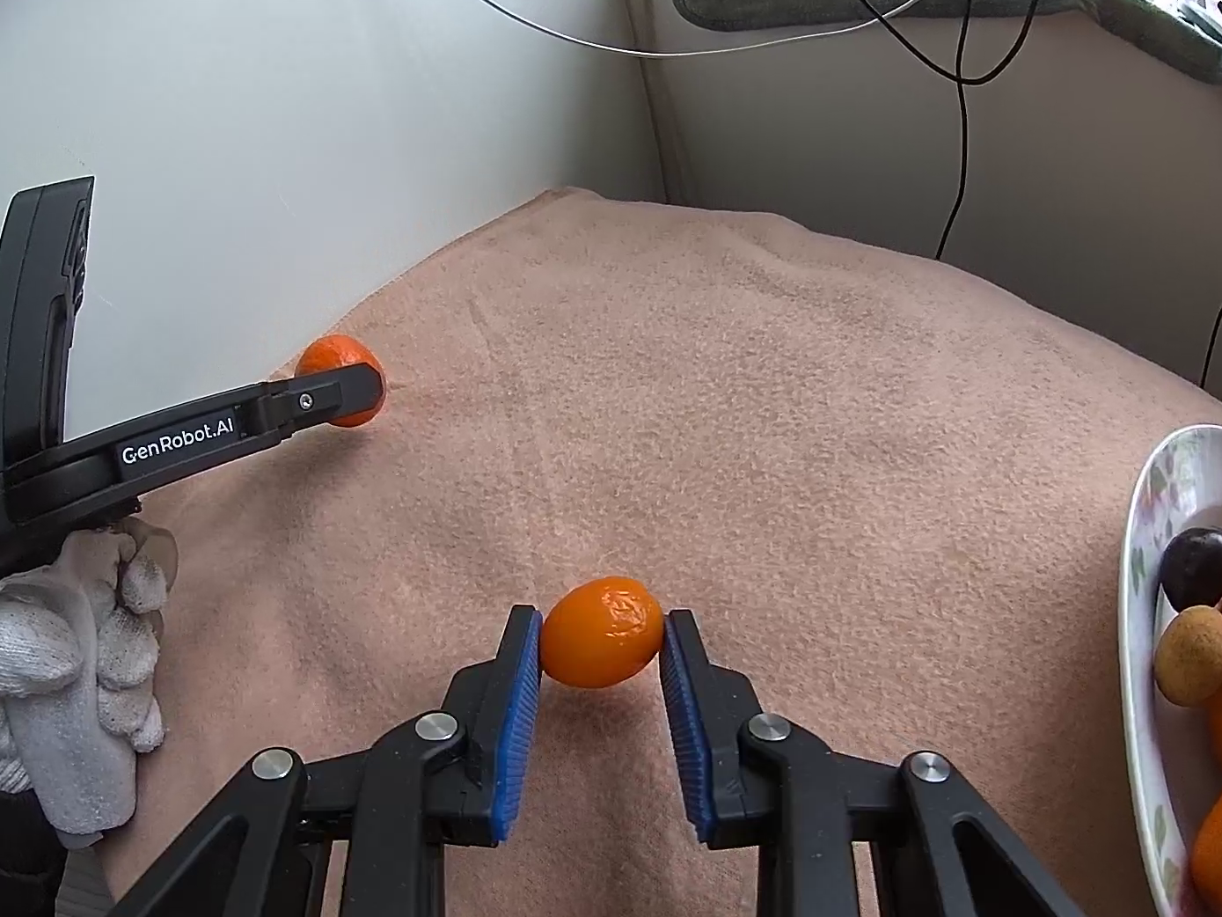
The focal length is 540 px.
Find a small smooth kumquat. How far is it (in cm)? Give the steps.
Location: (603, 632)
Edge pixels: (602, 578), (602, 688)
Size in pixels = 688 - 578 = 110 px
Actual size ≈ 2.5 cm
Distance from the camera = focal length · actual size / size in pixels = 540 · 2.5 / 110 = 12.3 cm
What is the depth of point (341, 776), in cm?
7.0
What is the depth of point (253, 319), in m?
0.24
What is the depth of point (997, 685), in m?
0.10
